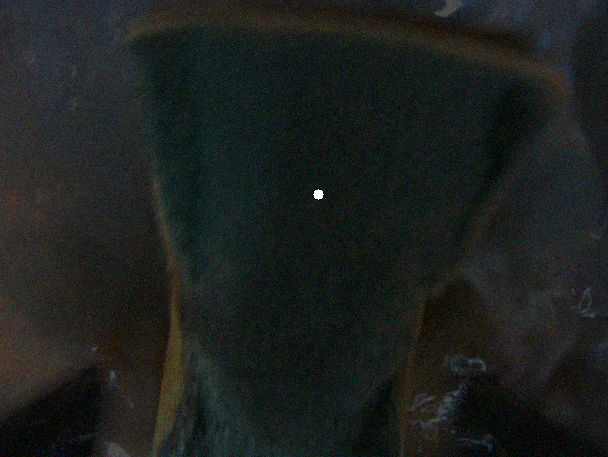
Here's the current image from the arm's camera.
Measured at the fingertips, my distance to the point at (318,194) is 4.7 centimetres.
